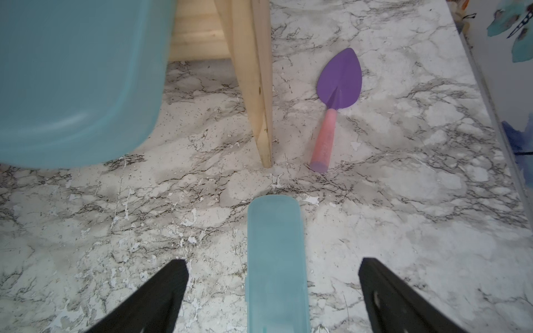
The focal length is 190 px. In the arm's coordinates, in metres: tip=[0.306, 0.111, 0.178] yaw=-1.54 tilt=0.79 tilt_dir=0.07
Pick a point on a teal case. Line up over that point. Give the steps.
Teal case: pixel (276, 260)
Spot straight below the gripper: (272, 248)
Offset right in the image ≈ 0.005 m
Offset up in the image ≈ -0.013 m
Image right, in the arm's axes = (cos(yaw), sin(yaw)) = (cos(-1.54), sin(-1.54)) = (0.031, -1.000)
Image up, in the arm's axes = (-sin(yaw), cos(yaw)) = (1.000, 0.031)
Move = offset right × image right + offset up × image up = 0.005 × (0.031, -1.000) + (-0.013) × (1.000, 0.031) = (-0.013, -0.005) m
New position = tip + move = (0.306, 0.111) + (-0.013, -0.005) = (0.293, 0.106) m
Length of the move = √((-0.013)² + (-0.005)²) = 0.014 m
Lined up before the move (within 0.02 m)? 0.014 < 0.02, so yes
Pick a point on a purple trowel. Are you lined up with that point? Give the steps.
Purple trowel: pixel (340, 80)
Spot straight below the gripper: (272, 248)
Offset right in the image ≈ 0.116 m
Offset up in the image ≈ 0.251 m
Image right, in the arm's axes = (cos(yaw), sin(yaw)) = (cos(-1.54), sin(-1.54)) = (0.031, -1.000)
Image up, in the arm's axes = (-sin(yaw), cos(yaw)) = (1.000, 0.031)
Move = offset right × image right + offset up × image up = 0.116 × (0.031, -1.000) + 0.251 × (1.000, 0.031) = (0.255, -0.108) m
New position = tip + move = (0.306, 0.111) + (0.255, -0.108) = (0.561, 0.003) m
Length of the move = √(0.255² + (-0.108)²) = 0.277 m
Lined up (within 0.02 m)? 0.277 ≥ 0.02, so no
